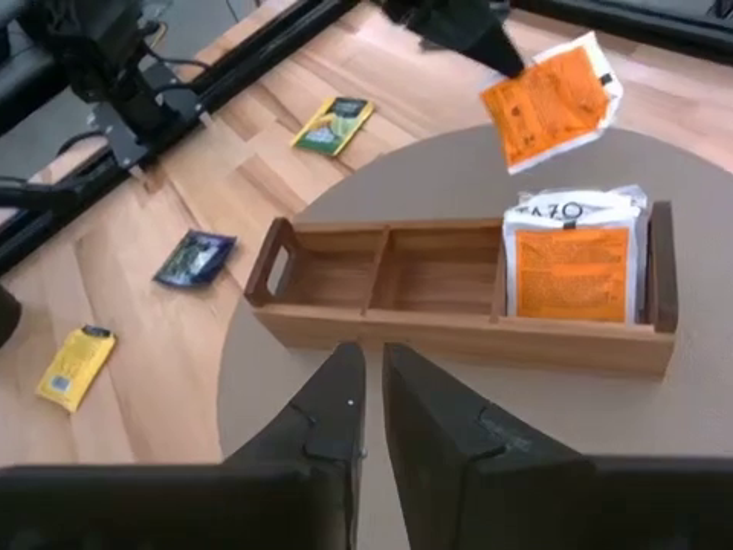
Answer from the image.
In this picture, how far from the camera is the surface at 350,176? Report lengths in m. 0.45 m
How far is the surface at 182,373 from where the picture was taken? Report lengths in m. 0.39 m
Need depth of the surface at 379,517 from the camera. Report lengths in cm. 28 cm
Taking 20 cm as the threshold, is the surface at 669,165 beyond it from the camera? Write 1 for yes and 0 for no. 1
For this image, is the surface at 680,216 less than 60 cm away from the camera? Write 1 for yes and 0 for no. 1
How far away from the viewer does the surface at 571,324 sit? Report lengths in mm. 257 mm
